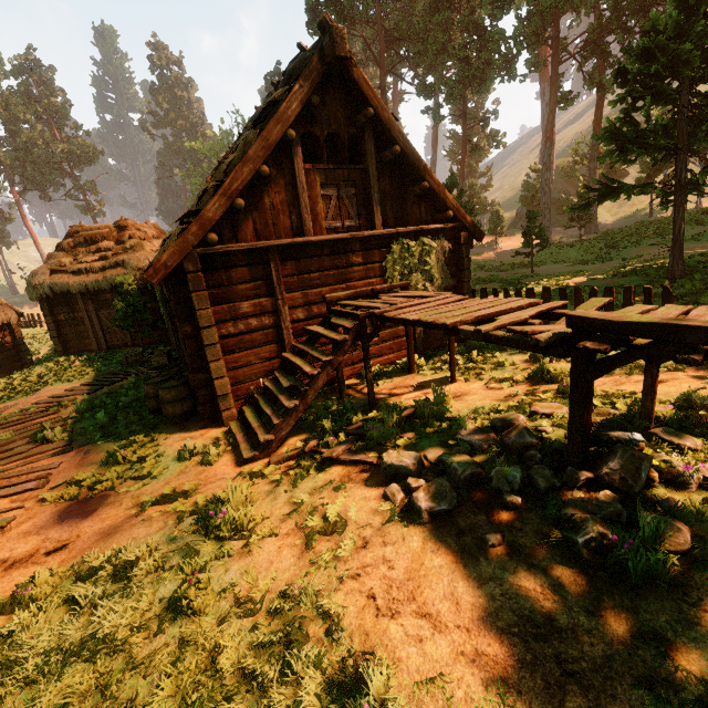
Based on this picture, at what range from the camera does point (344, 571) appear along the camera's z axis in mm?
3426

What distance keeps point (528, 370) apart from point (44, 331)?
122 feet

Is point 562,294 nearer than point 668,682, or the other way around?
point 668,682

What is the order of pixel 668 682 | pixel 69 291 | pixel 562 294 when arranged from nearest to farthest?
pixel 668 682
pixel 562 294
pixel 69 291

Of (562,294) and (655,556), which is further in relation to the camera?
(562,294)

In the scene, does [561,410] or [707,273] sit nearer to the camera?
[561,410]

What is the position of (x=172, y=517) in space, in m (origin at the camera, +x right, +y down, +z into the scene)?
(-2.41, 2.16, 4.69)

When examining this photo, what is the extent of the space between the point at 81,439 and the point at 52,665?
6.30 m

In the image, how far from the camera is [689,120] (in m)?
9.66

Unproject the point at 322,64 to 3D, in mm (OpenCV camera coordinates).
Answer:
(-681, -6250, 7648)

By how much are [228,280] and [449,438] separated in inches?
217

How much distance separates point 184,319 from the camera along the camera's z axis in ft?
23.9

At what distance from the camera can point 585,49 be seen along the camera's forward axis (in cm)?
2550

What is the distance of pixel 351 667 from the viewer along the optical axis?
2662mm

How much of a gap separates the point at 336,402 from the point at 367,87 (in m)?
7.30

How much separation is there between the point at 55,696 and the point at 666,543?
197 inches

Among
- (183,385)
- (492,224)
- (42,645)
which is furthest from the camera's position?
(492,224)

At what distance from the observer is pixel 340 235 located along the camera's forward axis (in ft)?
28.1

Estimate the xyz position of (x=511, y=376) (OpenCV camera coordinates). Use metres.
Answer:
(3.36, 0.48, 7.55)

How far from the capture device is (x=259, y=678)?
9.00 feet

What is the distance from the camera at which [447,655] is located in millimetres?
2600

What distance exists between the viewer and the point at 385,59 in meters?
36.4

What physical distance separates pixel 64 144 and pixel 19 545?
255ft
